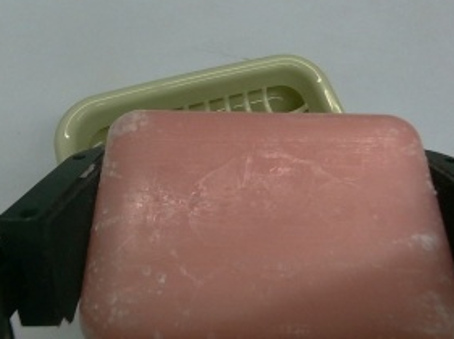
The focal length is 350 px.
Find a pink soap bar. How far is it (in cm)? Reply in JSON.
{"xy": [269, 238], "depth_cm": 6.4}
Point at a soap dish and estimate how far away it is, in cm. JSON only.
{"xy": [277, 84], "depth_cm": 17.1}
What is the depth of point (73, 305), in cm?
6.6
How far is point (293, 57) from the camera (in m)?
0.165
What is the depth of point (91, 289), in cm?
6.1
